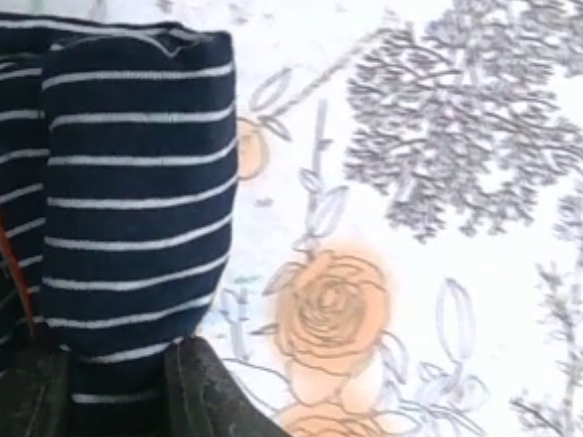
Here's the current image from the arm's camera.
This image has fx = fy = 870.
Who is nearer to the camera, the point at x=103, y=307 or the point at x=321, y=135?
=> The point at x=103, y=307
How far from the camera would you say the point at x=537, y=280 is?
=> 8.3 in
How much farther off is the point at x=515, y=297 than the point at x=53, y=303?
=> 3.2 in
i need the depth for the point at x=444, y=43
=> 7.4 in
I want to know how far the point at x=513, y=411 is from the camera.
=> 8.5 in
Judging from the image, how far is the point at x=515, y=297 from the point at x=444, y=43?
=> 2.4 in
